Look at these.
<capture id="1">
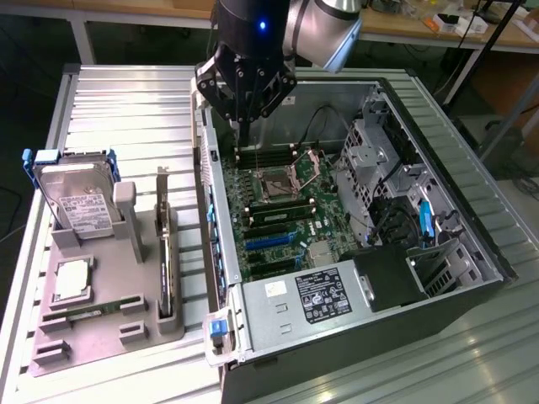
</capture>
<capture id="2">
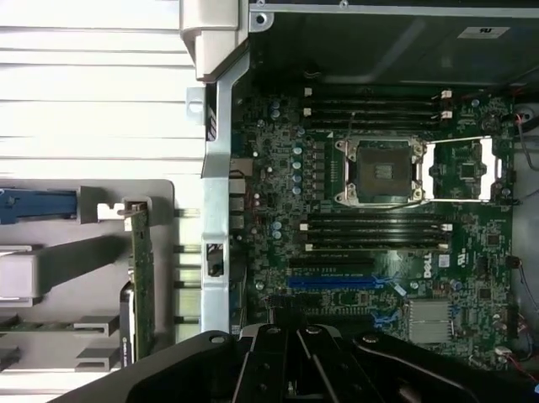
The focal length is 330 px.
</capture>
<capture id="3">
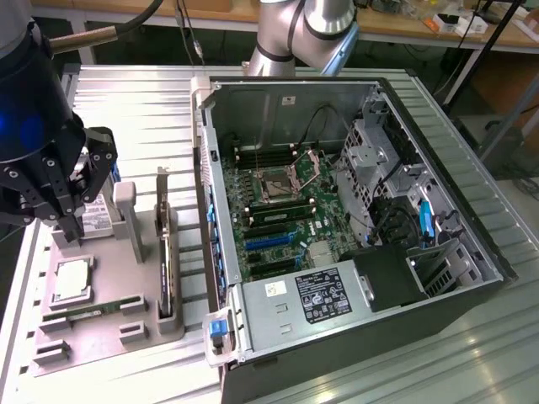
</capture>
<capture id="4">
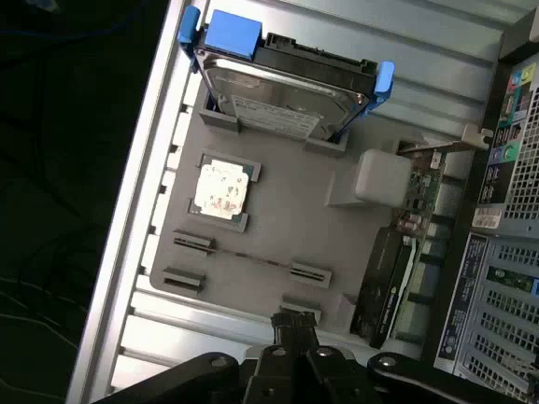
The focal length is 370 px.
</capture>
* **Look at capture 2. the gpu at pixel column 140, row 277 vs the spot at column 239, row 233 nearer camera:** gpu at pixel column 140, row 277
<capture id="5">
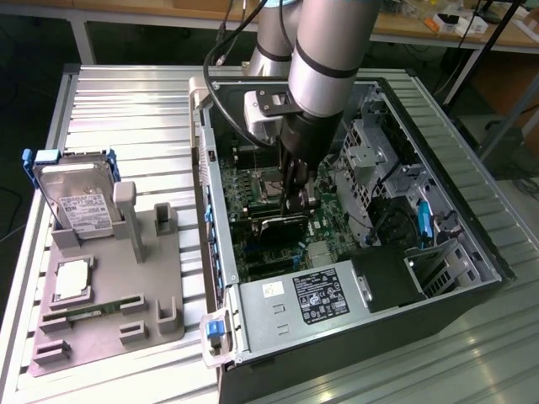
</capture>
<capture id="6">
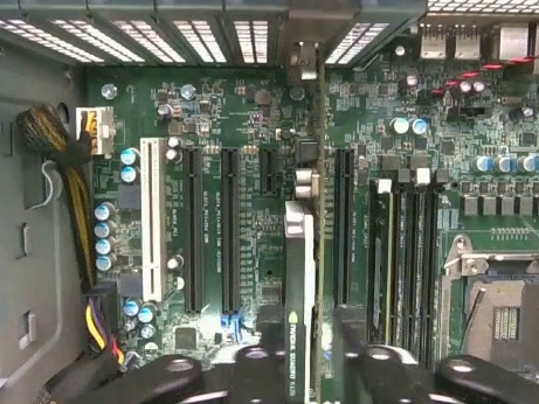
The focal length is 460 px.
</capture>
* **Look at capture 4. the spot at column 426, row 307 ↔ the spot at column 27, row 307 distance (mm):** 1256
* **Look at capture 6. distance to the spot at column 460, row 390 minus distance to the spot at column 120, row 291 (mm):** -162
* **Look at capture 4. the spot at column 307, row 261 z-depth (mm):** 353
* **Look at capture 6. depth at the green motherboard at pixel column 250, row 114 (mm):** 248
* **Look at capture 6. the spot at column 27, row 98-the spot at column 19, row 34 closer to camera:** spot at column 19, row 34
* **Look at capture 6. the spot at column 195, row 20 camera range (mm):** 149
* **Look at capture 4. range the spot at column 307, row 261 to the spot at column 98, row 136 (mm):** 1029
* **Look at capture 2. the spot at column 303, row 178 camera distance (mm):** 348
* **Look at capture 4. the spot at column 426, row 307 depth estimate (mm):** 342
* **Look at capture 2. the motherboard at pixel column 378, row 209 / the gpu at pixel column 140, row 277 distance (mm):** 244
